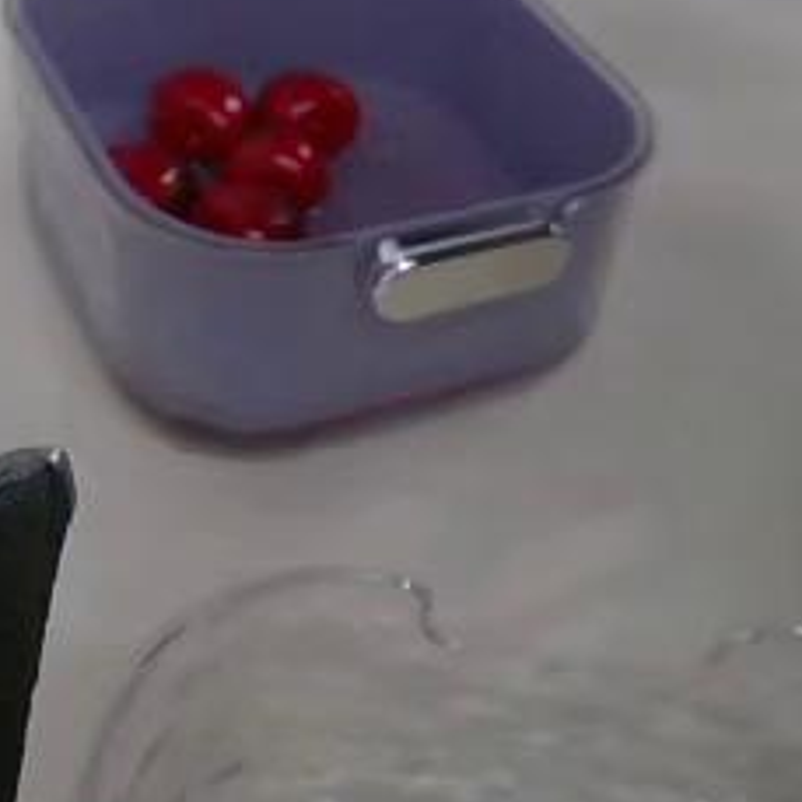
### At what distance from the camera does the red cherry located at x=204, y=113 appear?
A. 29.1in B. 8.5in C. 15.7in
C.

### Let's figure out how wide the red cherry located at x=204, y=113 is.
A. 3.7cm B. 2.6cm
B.

